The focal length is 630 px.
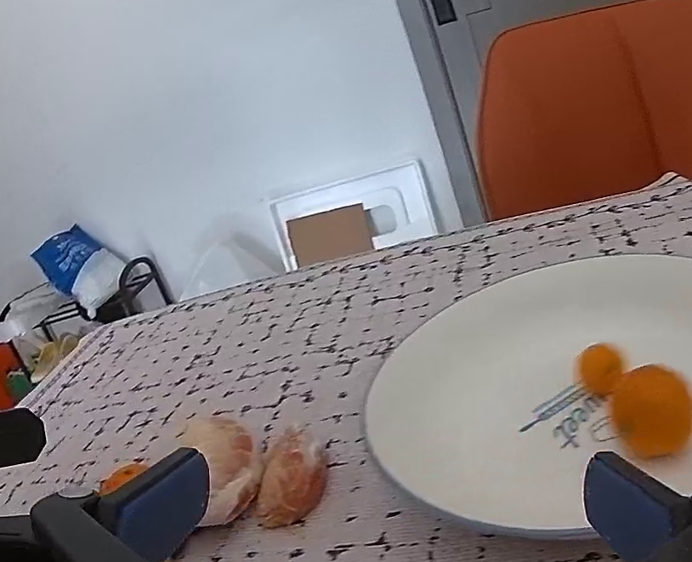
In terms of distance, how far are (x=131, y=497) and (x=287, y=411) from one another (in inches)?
11.10

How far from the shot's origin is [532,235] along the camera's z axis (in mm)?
503

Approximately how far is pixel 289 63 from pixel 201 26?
0.964ft

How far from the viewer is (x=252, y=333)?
1.697 feet

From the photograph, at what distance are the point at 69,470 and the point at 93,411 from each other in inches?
3.57

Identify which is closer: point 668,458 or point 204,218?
point 668,458

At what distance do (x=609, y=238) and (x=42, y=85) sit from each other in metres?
1.997

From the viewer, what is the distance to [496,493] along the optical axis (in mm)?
259

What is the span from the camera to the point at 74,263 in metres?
1.946

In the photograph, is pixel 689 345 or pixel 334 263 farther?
pixel 334 263

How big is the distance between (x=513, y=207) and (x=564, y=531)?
570 millimetres

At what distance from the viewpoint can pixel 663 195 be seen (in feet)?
1.605

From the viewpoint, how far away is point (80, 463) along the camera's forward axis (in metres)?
0.402

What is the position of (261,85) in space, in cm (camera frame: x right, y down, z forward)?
(-25.0, -56.7, 177.8)

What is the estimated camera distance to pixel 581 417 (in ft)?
0.924

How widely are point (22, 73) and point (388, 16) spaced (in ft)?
4.085

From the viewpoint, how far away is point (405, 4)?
1593 mm

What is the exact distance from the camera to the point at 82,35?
5.911 feet

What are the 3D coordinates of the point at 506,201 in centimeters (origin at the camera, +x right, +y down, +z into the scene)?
(18.4, -9.2, 71.5)

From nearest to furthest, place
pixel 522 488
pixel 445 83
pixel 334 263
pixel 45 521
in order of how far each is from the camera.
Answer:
pixel 45 521 → pixel 522 488 → pixel 334 263 → pixel 445 83

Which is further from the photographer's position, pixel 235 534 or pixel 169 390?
pixel 169 390

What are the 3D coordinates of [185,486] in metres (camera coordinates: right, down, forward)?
(-0.034, 0.042, 0.123)

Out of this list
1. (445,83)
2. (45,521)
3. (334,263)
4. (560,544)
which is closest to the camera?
(45,521)
